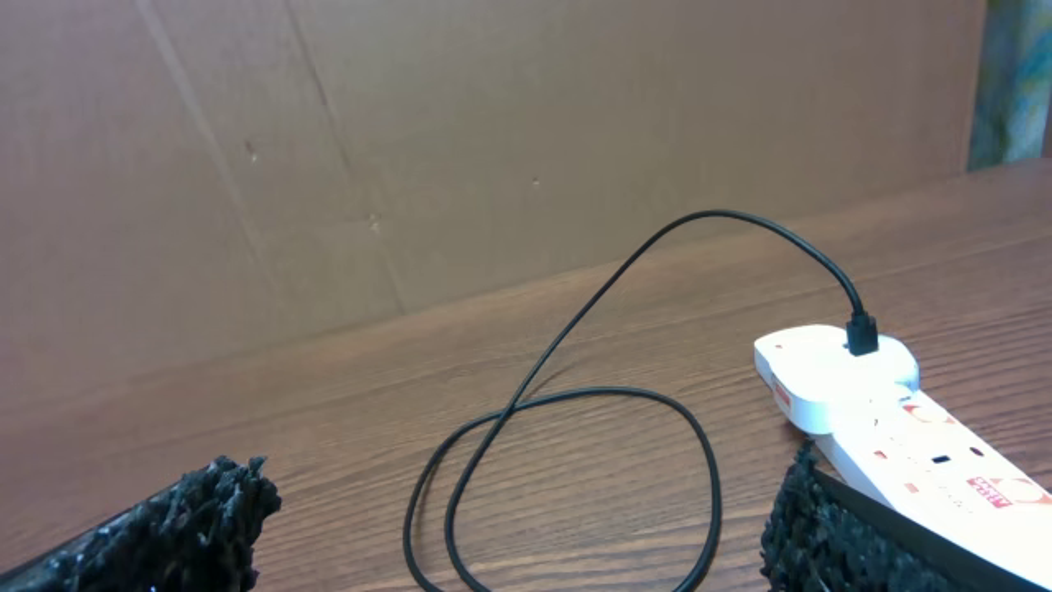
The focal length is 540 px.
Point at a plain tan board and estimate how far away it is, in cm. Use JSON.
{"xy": [571, 120], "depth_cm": 57.0}
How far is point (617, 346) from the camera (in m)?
0.469
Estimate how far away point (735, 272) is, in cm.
53.1
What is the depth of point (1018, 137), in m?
0.578
